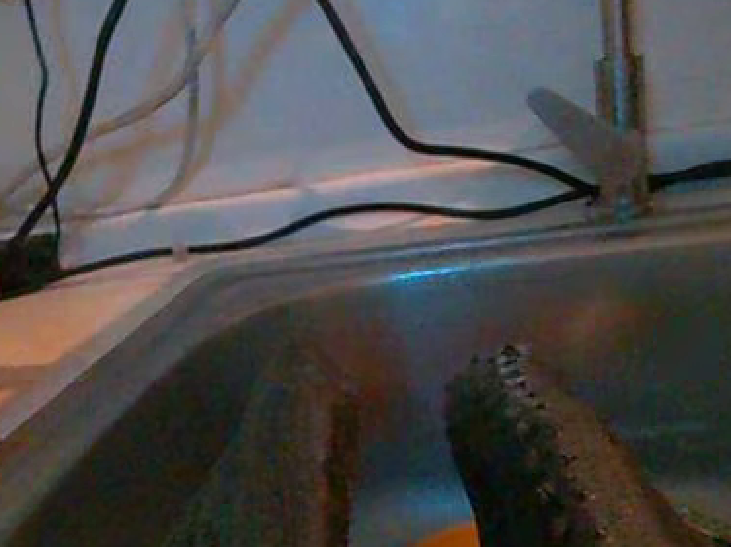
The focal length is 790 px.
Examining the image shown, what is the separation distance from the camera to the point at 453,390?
0.096 m

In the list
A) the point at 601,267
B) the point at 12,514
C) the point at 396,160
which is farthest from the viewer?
the point at 396,160

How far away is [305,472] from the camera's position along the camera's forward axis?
0.070 meters

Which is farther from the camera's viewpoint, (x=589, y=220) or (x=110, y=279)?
(x=110, y=279)

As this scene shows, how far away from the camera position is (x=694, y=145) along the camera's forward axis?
19.45 inches

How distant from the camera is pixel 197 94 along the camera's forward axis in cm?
53.2

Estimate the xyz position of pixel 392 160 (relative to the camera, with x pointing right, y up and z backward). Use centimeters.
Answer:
(1.7, 7.5, -52.8)

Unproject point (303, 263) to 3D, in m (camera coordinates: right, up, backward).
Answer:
(-0.039, 0.006, -0.476)

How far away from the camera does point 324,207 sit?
0.537 metres

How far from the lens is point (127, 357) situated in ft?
1.255

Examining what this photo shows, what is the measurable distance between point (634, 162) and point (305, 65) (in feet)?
0.712

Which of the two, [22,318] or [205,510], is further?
[22,318]

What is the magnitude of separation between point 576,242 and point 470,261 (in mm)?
58

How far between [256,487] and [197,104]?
49.7 cm

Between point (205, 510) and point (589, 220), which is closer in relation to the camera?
point (205, 510)

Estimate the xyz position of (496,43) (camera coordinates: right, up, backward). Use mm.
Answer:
(79, 140, -488)

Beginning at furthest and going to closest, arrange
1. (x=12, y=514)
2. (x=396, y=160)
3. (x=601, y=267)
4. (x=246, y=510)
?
(x=396, y=160) → (x=601, y=267) → (x=12, y=514) → (x=246, y=510)

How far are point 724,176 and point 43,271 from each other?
17.91 inches

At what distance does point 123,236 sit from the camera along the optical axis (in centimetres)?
56.4

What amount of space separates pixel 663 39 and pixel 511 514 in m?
0.468

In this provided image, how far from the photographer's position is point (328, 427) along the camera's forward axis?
0.079 metres

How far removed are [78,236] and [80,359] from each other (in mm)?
199

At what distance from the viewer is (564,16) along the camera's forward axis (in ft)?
1.565
